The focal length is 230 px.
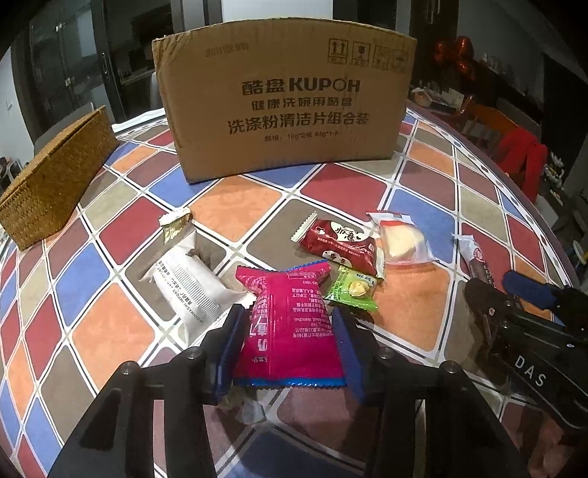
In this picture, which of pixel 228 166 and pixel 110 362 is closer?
pixel 110 362

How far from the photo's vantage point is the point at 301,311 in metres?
0.11

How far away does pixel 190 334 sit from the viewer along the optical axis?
0.11 metres

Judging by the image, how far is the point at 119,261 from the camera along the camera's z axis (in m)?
0.15

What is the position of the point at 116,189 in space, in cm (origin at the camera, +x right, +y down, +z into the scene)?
(-22.4, -6.6, 22.5)

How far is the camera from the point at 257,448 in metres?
0.08

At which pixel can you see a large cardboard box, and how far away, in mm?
[288, 108], 178 mm

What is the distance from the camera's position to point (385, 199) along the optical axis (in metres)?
0.20

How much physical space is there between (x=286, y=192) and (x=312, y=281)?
107 millimetres

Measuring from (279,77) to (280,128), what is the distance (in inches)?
1.93

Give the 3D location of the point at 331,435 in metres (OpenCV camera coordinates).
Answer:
(0.020, 0.099, 0.085)

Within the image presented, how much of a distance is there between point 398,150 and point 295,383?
0.29 metres

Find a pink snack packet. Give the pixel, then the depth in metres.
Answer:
(292,326), 0.102 metres

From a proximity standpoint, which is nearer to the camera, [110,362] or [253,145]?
[110,362]

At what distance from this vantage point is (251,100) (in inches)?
6.44

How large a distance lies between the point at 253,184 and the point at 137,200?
0.13 m

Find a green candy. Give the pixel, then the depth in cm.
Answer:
(354,288), 12.3 cm

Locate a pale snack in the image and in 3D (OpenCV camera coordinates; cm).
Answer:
(402, 240), at (7.9, 0.0, 15.5)

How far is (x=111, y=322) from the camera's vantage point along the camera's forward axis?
0.393 ft

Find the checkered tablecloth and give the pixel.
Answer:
(112, 333)

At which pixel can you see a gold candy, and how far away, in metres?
[175,225], 0.165 metres

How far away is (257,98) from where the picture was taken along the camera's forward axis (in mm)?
164
